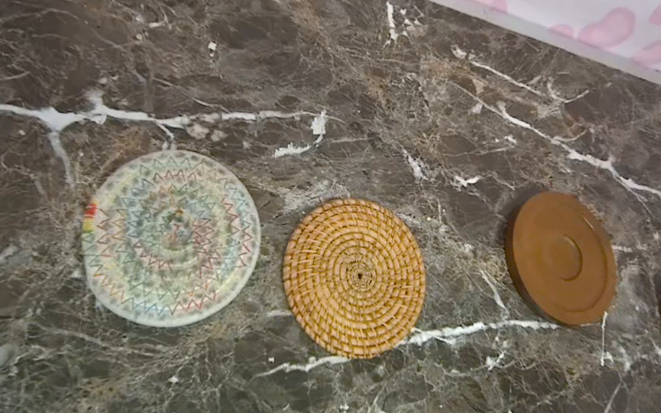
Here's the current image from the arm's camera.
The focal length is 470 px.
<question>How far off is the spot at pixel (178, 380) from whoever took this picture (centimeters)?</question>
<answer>29.4 cm</answer>
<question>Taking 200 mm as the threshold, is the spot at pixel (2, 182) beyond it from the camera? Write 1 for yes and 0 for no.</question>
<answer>1</answer>
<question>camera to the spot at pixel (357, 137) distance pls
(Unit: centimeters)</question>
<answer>37.6 cm</answer>
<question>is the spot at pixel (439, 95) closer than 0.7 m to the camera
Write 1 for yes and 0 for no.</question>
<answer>1</answer>
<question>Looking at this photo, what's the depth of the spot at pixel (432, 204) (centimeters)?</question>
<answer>37.6 cm</answer>
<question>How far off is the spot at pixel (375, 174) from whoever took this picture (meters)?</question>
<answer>0.371 m</answer>
